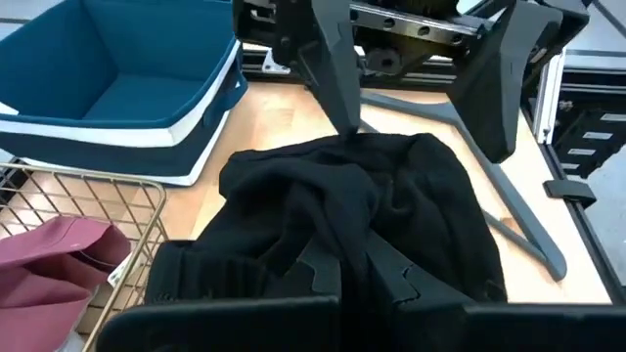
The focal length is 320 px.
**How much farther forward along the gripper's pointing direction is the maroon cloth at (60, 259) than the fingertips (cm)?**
Around 14.0 centimetres

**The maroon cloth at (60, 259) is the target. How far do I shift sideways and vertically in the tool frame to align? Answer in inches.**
Left by 9.4 inches, then down by 4.2 inches

